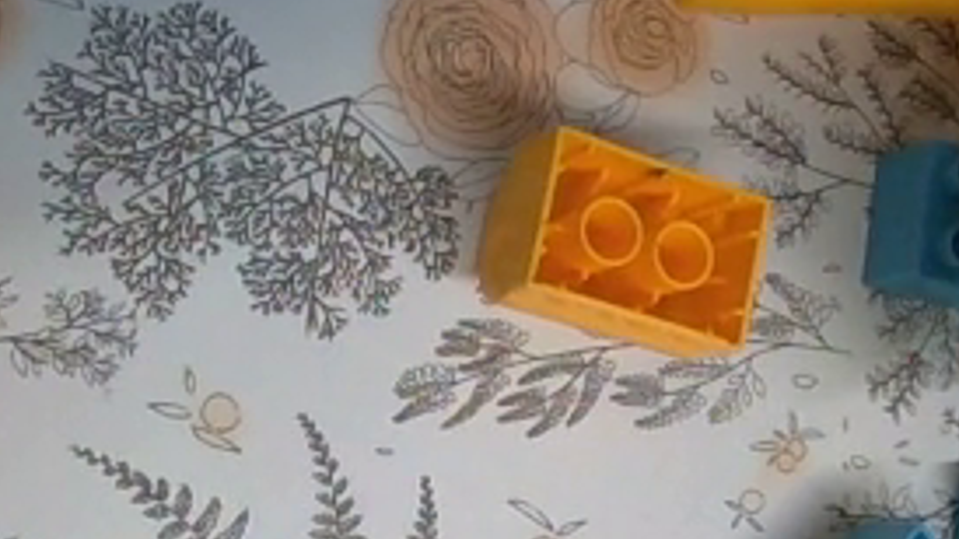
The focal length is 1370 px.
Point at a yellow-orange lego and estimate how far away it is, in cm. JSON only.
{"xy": [628, 246], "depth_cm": 26.1}
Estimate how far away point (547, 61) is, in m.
0.29
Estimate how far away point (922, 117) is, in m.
0.32
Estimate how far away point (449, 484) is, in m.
0.28
